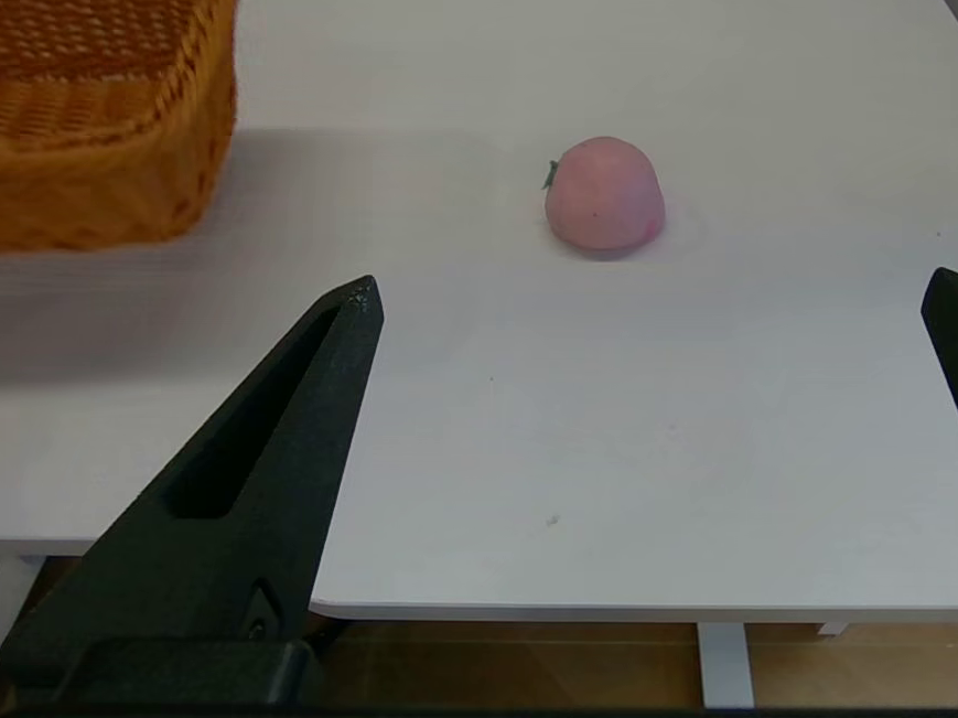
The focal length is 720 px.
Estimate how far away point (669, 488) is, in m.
0.318
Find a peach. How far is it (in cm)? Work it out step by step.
Location: (603, 193)
Edges: (583, 141), (621, 256)
Size in pixels = sqrt((621 - 583)**2 + (256 - 141)**2) = 121 px
Actual size ~ 6.8 cm
Depth = focal length * actual size / size in pixels = 720 * 6.8 / 121 = 40.5 cm
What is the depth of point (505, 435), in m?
0.337
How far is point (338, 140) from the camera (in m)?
0.484
